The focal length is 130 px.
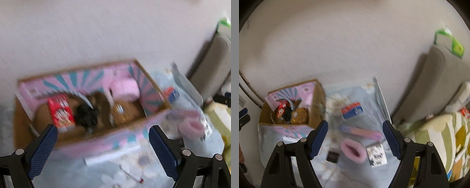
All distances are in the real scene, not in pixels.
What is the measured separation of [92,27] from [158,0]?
181mm

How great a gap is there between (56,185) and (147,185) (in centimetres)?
21.5

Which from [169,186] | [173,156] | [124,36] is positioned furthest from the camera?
[124,36]

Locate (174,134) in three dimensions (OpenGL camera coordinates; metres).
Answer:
(0.163, -0.106, -0.309)

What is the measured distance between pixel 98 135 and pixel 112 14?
0.262m

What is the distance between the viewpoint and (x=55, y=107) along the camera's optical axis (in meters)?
0.280

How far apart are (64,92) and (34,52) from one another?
0.421 ft

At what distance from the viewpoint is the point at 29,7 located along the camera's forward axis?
0.160 m

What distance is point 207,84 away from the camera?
50.9 cm

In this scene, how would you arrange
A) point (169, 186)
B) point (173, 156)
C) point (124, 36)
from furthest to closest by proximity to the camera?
1. point (124, 36)
2. point (169, 186)
3. point (173, 156)

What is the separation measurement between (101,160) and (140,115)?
0.526ft

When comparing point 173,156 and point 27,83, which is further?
point 27,83

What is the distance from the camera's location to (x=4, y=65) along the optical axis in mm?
210

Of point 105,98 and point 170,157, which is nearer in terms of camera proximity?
point 170,157

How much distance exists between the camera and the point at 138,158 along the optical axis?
27.0cm

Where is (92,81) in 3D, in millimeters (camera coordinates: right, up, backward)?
(-60, 33, -328)

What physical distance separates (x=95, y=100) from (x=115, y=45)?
15.7 centimetres

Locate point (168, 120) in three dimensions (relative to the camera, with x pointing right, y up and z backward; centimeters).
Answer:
(15.5, -7.5, -33.7)

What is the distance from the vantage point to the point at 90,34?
0.274 m

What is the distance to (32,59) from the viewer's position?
24.4cm

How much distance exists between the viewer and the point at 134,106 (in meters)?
0.363

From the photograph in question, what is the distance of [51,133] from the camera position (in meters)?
0.090
